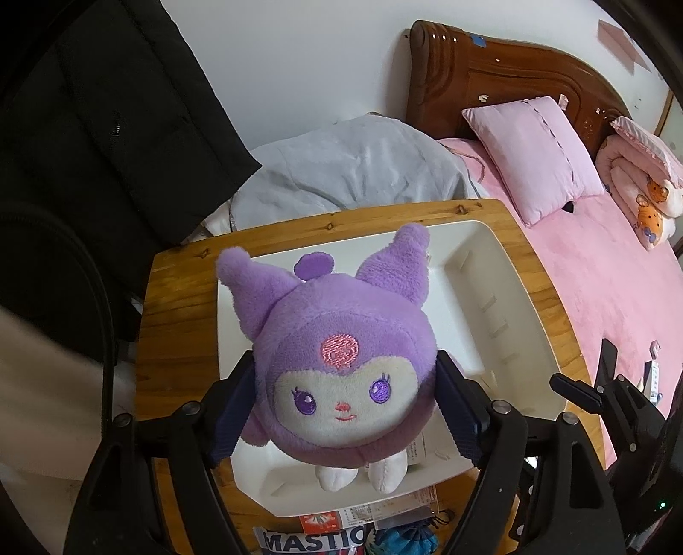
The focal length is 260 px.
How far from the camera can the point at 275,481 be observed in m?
0.219

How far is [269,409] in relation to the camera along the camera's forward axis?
0.305 feet

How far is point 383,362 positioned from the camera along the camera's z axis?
87 millimetres

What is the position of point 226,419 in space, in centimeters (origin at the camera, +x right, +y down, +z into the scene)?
(-3.6, 4.3, 7.0)

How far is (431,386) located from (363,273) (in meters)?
0.054

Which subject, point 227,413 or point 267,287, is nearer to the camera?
point 227,413

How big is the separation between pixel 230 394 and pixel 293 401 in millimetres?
23

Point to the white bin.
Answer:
(504, 299)

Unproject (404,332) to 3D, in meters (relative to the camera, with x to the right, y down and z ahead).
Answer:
(0.023, 0.017, 0.091)

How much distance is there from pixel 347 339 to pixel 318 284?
0.024 meters

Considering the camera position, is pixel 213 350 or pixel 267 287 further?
pixel 213 350

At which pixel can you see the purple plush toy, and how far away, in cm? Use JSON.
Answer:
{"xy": [342, 367], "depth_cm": 8.6}

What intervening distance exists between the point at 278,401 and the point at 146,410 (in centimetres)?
23.9

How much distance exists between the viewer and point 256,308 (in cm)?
10.1

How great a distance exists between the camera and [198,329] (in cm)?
27.1

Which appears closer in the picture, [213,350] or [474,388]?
[474,388]

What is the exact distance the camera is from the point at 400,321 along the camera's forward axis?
0.092 metres

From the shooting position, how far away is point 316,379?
8.6cm

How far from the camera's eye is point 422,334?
0.311 feet
